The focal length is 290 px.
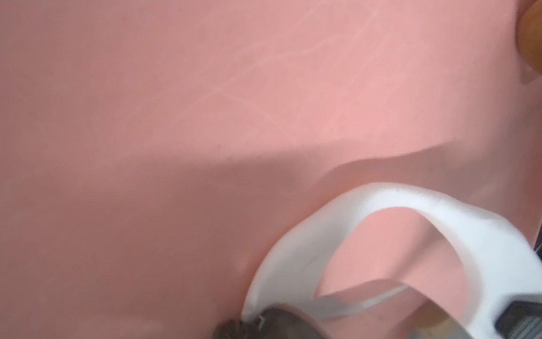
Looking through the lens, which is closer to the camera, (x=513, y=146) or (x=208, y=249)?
(x=208, y=249)

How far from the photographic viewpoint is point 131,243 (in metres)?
0.069

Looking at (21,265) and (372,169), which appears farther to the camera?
(372,169)

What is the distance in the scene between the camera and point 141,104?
62 millimetres

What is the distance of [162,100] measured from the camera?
2.53 inches

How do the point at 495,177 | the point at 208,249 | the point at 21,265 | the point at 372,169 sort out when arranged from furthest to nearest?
the point at 495,177 > the point at 372,169 > the point at 208,249 > the point at 21,265

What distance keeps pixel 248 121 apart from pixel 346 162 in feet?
0.136

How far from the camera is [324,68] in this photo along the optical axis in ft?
0.286

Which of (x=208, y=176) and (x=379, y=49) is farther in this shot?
(x=379, y=49)

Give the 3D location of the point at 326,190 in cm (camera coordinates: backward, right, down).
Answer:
(-10.2, 1.8, 0.7)

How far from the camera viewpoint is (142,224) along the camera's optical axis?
0.069 metres

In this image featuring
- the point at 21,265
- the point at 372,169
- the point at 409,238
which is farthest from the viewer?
the point at 409,238

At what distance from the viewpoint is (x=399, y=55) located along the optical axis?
103mm

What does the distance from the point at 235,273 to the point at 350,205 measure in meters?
0.044

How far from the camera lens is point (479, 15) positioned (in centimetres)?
12.5

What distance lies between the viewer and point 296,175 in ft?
0.305

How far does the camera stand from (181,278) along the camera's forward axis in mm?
80

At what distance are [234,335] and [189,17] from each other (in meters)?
0.082

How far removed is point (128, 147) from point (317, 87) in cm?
5.5

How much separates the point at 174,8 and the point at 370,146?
0.076 meters

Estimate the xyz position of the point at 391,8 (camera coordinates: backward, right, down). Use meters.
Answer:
(-0.096, 0.036, -0.046)

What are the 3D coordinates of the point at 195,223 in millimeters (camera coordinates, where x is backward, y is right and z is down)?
(-78, -21, 14)

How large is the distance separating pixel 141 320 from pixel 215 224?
32 millimetres
